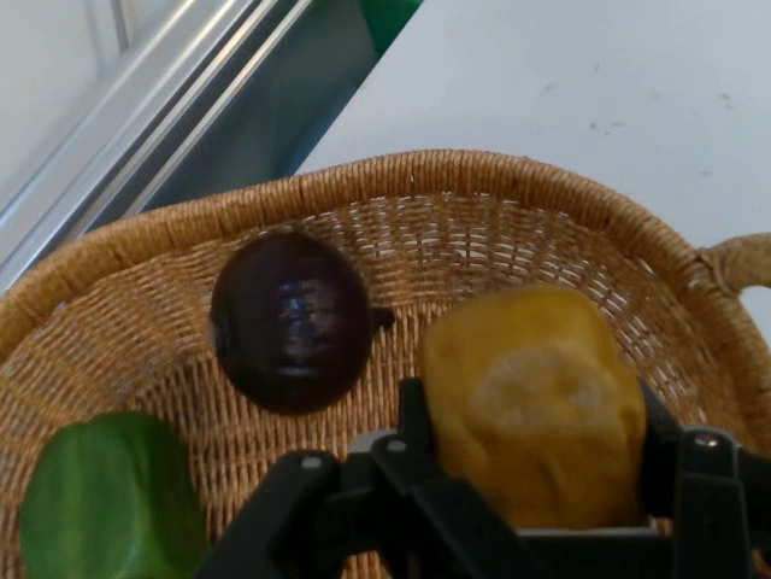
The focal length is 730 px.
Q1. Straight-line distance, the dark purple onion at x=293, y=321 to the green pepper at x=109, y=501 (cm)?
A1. 10.1 centimeters

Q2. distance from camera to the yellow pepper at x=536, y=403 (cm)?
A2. 15.1 centimeters

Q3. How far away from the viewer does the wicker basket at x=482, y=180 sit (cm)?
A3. 32.5 centimeters

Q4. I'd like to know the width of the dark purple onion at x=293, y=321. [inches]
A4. 3.0 inches

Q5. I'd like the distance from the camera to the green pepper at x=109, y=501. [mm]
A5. 291 millimeters

